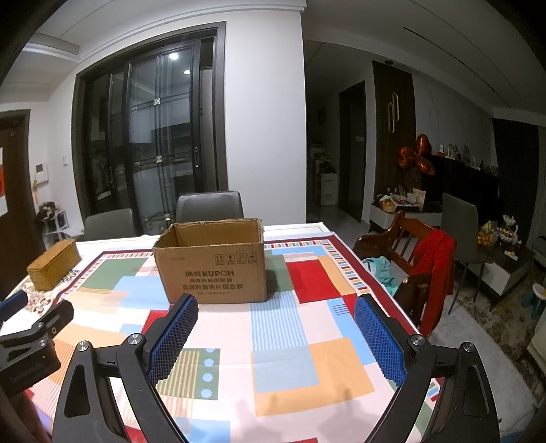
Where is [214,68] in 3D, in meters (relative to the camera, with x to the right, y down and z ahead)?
(-0.451, -1.226, 1.146)

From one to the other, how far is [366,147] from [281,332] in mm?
2769

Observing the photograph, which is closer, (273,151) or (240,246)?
(240,246)

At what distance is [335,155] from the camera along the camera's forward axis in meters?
3.465

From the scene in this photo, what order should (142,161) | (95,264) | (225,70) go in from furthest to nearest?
(142,161) > (225,70) > (95,264)

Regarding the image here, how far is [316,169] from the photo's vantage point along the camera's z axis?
3.641 m

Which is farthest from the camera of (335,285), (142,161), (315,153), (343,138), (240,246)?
(315,153)

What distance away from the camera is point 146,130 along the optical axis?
4.394ft

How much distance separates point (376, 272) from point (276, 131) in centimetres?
115.6

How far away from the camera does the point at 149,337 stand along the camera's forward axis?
6.9 cm

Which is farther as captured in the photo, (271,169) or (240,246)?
(271,169)

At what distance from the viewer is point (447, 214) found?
3.545 feet

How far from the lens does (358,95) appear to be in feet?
7.922

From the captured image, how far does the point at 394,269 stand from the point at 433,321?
33.8cm

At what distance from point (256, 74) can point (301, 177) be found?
0.869 m

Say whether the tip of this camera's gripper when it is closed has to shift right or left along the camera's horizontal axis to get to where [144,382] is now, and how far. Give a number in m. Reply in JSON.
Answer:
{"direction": "left", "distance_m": 0.044}

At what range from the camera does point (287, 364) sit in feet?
0.986

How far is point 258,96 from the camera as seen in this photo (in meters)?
1.267

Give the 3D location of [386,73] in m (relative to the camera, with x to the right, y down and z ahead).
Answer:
(1.387, -2.024, 1.787)

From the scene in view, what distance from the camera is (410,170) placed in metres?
2.241

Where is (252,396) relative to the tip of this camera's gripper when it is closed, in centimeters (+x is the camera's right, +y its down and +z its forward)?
(-3.6, 20.5, 11.6)

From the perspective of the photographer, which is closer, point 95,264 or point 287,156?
point 95,264

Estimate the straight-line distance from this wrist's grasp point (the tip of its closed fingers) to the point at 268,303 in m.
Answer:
0.335

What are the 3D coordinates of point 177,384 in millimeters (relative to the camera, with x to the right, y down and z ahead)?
(-160, 243, 250)

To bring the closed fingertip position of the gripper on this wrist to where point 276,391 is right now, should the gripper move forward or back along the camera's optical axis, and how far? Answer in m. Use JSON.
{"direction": "forward", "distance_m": 0.125}

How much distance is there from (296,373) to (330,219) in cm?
292.0

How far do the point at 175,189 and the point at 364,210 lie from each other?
2.375m
